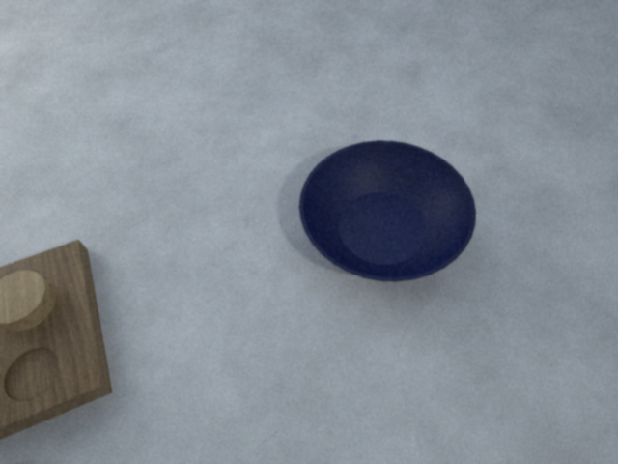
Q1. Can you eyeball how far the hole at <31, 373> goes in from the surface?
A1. 0.4 centimetres

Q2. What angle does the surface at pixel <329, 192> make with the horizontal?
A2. 46 degrees

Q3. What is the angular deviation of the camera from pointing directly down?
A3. 33 degrees

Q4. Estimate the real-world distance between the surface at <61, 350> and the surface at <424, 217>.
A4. 28.3 centimetres

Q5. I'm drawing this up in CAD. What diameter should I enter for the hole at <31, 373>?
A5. 3.5 centimetres

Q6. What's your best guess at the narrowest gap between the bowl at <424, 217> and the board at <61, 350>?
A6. 16.2 centimetres

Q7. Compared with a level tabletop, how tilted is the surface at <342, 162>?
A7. 59 degrees

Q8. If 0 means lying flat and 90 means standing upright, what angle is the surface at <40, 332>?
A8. 0 degrees

